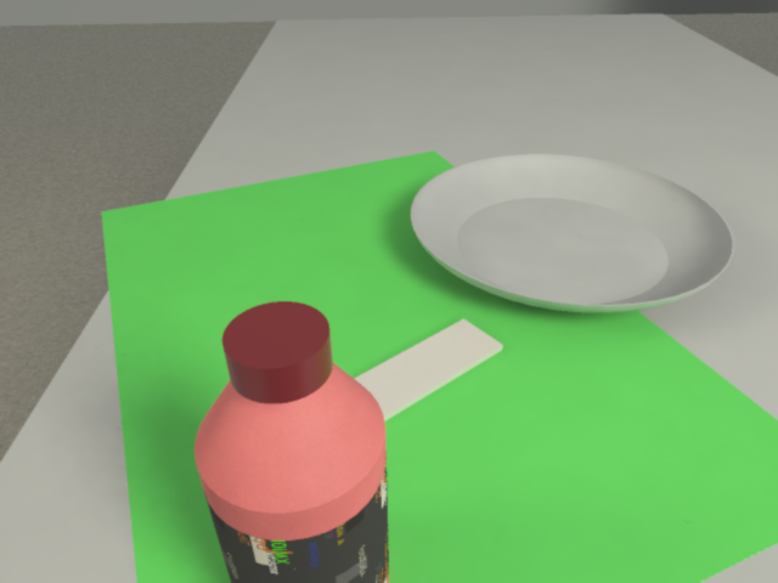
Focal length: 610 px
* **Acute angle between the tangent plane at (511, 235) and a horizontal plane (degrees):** 0
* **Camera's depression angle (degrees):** 35
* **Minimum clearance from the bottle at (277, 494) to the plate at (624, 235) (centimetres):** 16.4
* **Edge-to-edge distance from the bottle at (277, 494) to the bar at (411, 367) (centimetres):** 6.2
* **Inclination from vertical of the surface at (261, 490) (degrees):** 33
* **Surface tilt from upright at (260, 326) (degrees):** 90
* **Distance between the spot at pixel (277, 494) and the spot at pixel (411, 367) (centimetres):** 18.4
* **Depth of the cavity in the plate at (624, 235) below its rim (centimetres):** 2.5
